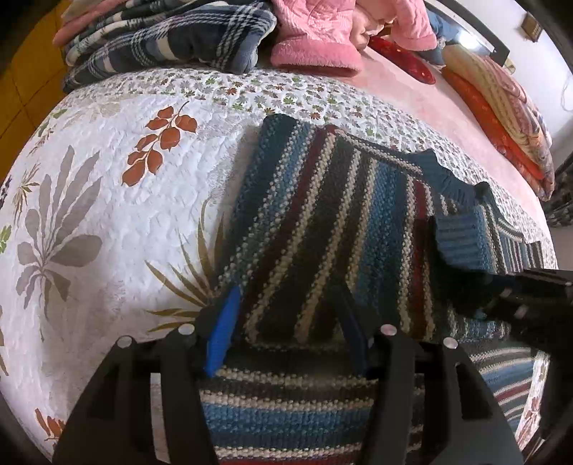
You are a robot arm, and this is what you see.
Point (266, 243) nearer to the lens than point (198, 72)? Yes or no? Answer: Yes.
am i right that point (231, 318) is further from camera than point (250, 160)
Yes or no? Answer: No.
Need depth of point (158, 226) from the camera. In mm, please. No need to be exact. Answer: Around 139 mm.
How far from point (231, 318) is point (280, 355)? In mm, please. No need to be exact. Answer: Around 42 mm.
If I'm looking through this camera, how far away is point (280, 355)? In mm, please. No need to be exact. Answer: Around 114 mm.
For the log: distance between point (158, 226) and point (151, 112)? In mm, please. No need to be exact. Answer: Around 143 mm.
From the camera, how far is point (151, 112)? In mm, please. No need to be exact. Answer: Around 177 mm.
